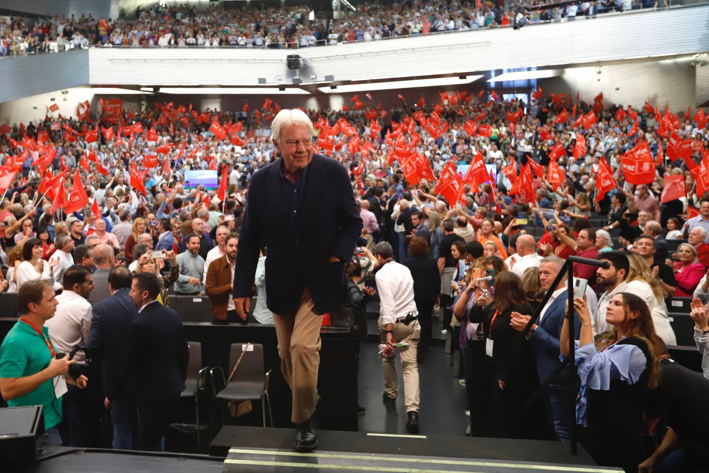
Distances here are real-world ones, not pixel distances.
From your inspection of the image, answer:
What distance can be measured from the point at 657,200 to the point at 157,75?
25097 mm

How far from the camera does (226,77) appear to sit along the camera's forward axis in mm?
30078

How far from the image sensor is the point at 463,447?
3412 mm

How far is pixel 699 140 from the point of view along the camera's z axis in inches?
573

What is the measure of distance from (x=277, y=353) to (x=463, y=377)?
2.60m

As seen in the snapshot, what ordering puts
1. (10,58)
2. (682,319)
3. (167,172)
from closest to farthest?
(682,319)
(167,172)
(10,58)

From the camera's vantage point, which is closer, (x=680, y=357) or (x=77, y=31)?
(x=680, y=357)

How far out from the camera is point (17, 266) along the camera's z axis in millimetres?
6938

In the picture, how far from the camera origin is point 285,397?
5.70m

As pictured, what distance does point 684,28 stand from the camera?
21844 mm

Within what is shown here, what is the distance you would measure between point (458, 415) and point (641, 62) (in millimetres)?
22712

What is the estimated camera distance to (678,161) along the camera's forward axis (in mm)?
14766

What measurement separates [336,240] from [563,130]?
19.5 metres

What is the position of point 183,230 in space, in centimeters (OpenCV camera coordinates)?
(-235, -9, 856)

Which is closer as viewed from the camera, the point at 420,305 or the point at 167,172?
the point at 420,305

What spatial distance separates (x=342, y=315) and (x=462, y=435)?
156 centimetres

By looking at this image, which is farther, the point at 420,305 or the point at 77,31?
the point at 77,31

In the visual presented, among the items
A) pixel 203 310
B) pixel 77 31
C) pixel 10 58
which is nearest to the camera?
pixel 203 310

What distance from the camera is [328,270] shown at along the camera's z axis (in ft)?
10.3

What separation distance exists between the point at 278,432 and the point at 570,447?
1.60m

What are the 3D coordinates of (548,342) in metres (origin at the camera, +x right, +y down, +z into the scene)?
(1.37, 0.75, 4.39)

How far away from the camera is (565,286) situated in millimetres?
4793

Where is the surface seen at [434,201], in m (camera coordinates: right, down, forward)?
(1.44, -0.62, 11.25)
